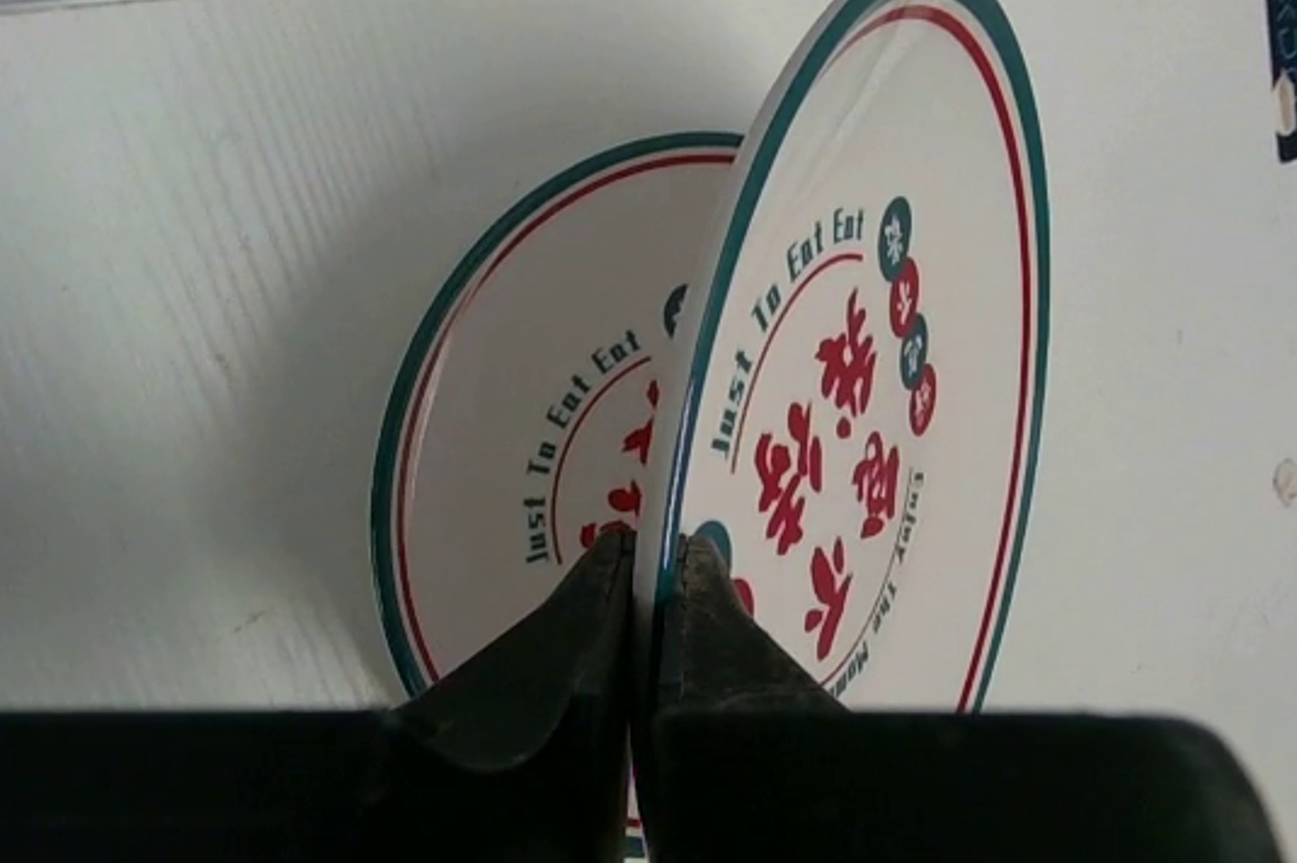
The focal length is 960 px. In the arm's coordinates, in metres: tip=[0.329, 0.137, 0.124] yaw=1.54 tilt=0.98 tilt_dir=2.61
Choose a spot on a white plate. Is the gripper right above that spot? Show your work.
White plate: at (859, 384)
Going straight down, the gripper lands at: (430, 493)
Offset right in the picture ≈ 0.055 m
Offset up in the picture ≈ 0.027 m
Picture right, in the arm's axes = (cos(yaw), sin(yaw)) = (cos(1.54), sin(1.54)) = (0.031, 1.000)
Picture up, in the arm's axes = (-sin(yaw), cos(yaw)) = (-1.000, 0.031)
Move = offset right * picture right + offset up * picture up = 0.055 * (0.031, 1.000) + 0.027 * (-1.000, 0.031) = (-0.025, 0.056) m
Goal = tip + move = (0.329, 0.137) + (-0.025, 0.056) = (0.304, 0.193) m
Length of the move = sqrt((-0.025)^2 + 0.056^2) = 0.061 m
Lined up (within 0.02 m)? 0.061 >= 0.02, so no
